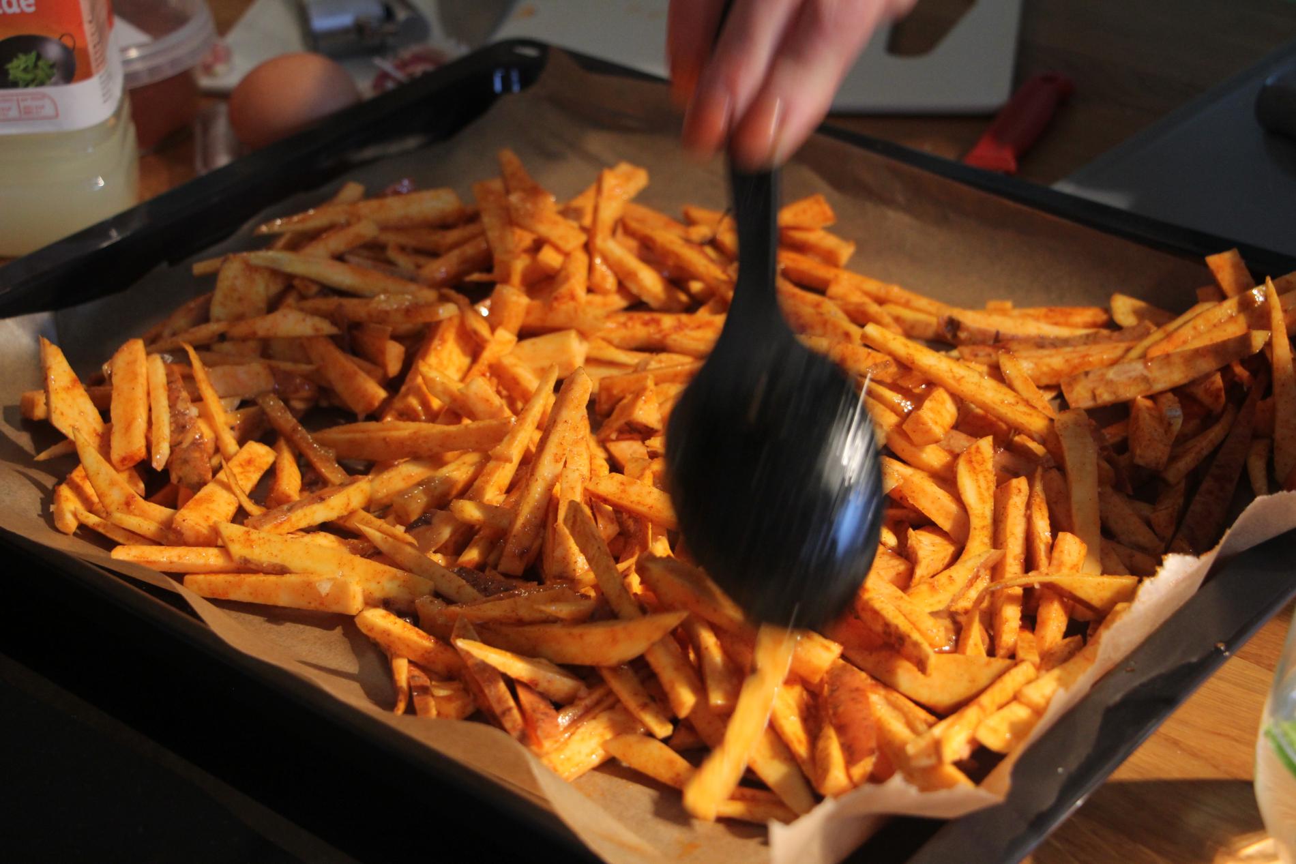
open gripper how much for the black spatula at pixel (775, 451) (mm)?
Looks like 59 mm.
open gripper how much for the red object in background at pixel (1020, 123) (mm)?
Looks like 23 mm.
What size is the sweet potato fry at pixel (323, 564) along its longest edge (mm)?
Around 71 mm, longest side.
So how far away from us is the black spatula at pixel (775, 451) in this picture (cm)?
The camera is 45.0 cm from the black spatula at pixel (775, 451).
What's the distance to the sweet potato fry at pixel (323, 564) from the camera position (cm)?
Close to 51.4 cm.
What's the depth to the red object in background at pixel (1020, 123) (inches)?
It's about 30.2 in away.
